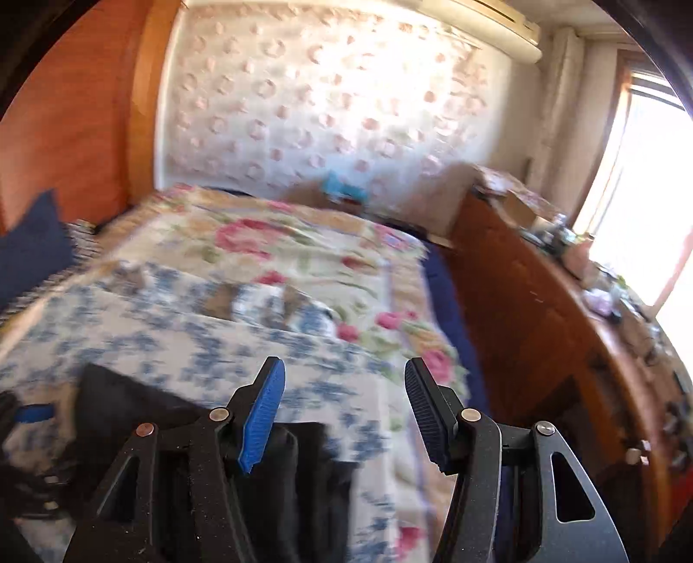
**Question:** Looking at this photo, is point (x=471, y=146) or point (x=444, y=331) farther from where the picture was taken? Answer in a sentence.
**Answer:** The more distant is point (x=471, y=146).

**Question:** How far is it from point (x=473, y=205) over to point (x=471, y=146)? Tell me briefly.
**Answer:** Roughly 0.44 m in a straight line.

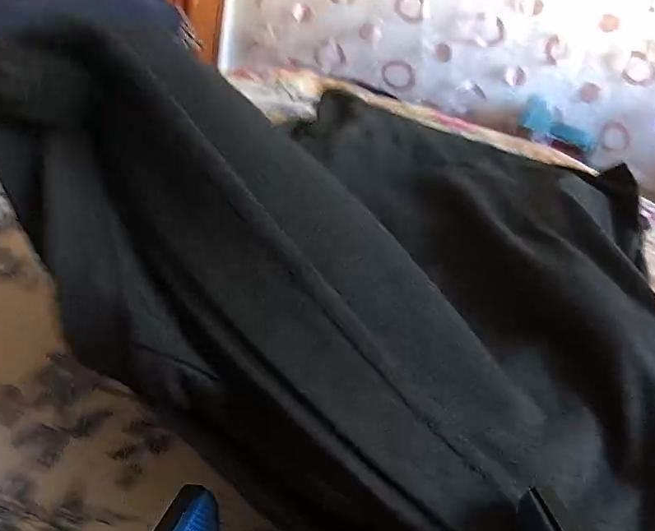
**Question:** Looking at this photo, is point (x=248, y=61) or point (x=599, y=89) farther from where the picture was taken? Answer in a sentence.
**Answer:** The more distant is point (x=248, y=61).

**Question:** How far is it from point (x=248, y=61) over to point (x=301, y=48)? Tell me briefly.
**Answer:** Roughly 0.30 m in a straight line.

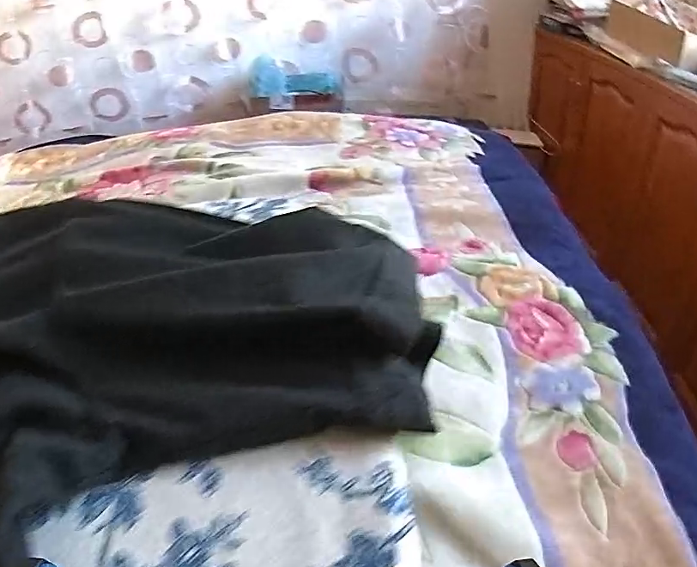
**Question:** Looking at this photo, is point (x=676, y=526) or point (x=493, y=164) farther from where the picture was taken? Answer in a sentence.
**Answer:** The more distant is point (x=493, y=164).

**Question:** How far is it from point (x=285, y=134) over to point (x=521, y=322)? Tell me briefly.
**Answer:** Roughly 0.76 m in a straight line.

